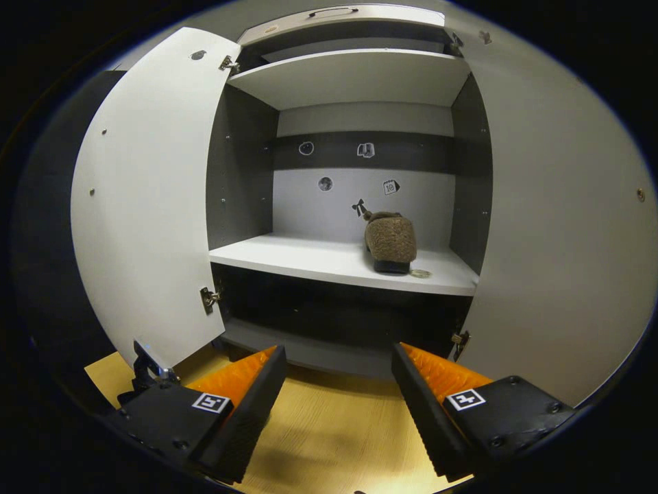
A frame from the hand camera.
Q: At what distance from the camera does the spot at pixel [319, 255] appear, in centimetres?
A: I'd say 41.7 cm.
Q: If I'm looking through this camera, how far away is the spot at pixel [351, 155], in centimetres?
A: 53.5 cm from the camera.
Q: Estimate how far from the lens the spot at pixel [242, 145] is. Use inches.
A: 17.6 in, roughly.
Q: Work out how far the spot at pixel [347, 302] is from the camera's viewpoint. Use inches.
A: Close to 23.3 in.
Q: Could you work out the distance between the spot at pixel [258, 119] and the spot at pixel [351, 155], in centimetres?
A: They're about 28.2 cm apart.
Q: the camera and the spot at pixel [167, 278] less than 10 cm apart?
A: no
